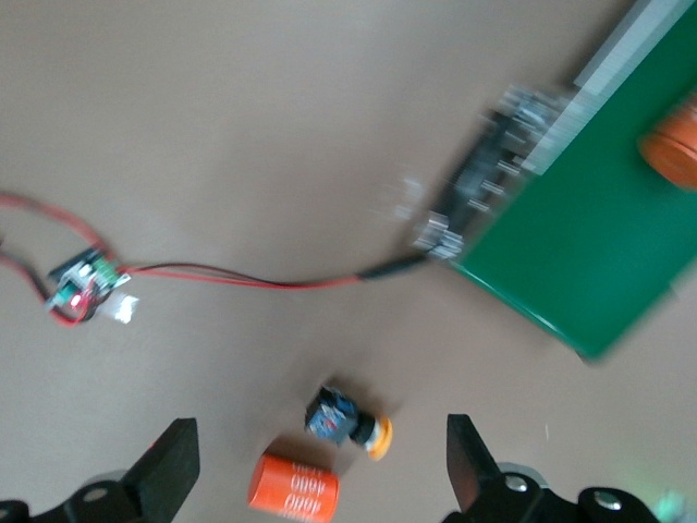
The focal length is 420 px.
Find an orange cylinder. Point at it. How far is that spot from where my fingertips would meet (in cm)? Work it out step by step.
Where the fingertips would meet: pixel (325, 425), depth ≈ 16.4 cm
Orange cylinder: pixel (286, 489), depth ≈ 39.7 cm
Forward = object depth - fingertip depth = 39.7 - 16.4 = 23.3 cm
Right of the fingertips ≈ -5.1 cm
Down from the fingertips ≈ 14.9 cm
Distance = √(forward² + right² + down²) = √(23.3² + (-5.1)² + 14.9²) = 28.1 cm
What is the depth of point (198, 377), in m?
0.38
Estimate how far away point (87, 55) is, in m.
0.28
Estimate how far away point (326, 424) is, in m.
0.38
